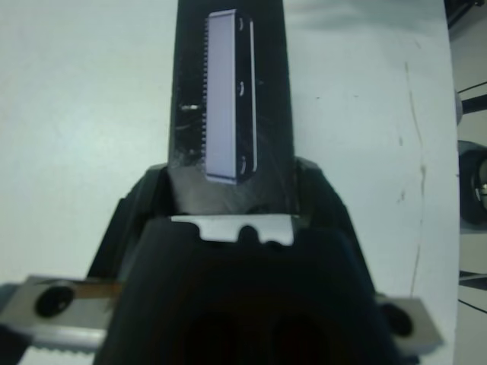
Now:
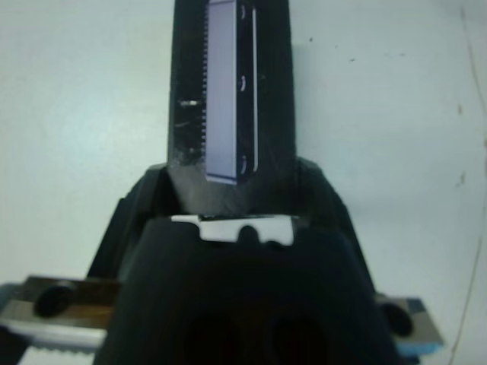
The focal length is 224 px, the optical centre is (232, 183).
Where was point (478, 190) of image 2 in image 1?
[415, 206]
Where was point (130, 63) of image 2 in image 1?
[140, 83]
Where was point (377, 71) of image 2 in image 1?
[336, 108]
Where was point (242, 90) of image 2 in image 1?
moved
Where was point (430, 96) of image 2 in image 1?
[376, 129]
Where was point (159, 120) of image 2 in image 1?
[160, 131]
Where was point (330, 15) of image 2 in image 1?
[302, 63]
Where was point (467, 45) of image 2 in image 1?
[408, 91]
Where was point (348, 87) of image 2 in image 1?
[313, 118]
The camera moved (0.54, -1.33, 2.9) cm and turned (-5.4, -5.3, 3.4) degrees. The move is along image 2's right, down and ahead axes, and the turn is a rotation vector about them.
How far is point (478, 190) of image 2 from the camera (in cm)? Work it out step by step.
Same point in image 1: (415, 206)
Lens distortion: too large to triangulate
Estimated depth ≈ 16.0 cm
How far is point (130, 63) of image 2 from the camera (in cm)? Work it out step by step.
Same point in image 1: (140, 83)
Lens distortion: small
Corrected for the turn = (140, 83) rotated by (5.4, 5.3, -3.4) degrees = (153, 66)
Disparity in x = 153 - 130 = 23 px
Pixels from centre = 153 - 232 = -79 px
Depth = (focal length * move right - pixels from centre * move ahead) / disparity = (224 * 0.54 - (-79) * 2.9) / 23 = (120.96 - (-229.1)) / 23 = 350.06 / 23 = 15.2 cm
